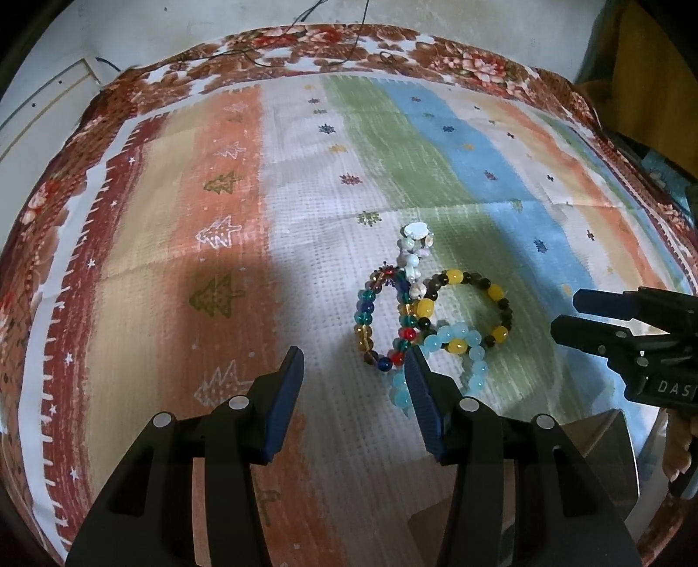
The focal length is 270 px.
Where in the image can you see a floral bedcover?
(306, 44)

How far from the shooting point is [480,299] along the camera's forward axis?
205mm

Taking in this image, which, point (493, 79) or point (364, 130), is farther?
point (493, 79)

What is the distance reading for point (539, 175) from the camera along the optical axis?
0.324m

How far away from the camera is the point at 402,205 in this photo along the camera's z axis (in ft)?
0.809

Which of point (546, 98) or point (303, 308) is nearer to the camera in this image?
point (303, 308)

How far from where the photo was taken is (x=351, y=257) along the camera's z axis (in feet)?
0.692

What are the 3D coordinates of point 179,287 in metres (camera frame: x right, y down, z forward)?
(-0.138, -0.001, 0.181)

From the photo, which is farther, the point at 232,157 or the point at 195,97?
the point at 195,97

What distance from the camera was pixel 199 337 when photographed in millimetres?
164

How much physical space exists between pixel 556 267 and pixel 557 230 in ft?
0.230

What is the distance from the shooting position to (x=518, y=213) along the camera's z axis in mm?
267

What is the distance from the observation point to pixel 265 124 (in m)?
0.308

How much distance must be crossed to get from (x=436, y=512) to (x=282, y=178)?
313 mm

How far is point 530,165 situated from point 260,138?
40.8 centimetres

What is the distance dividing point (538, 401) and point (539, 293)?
104mm

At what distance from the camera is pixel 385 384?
0.535 ft

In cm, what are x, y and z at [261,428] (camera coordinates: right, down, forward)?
(-2.7, 4.1, 6.8)

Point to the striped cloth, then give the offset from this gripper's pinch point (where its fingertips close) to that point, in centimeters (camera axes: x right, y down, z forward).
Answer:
[306, 175], offset (-4.9, -15.1, 12.6)
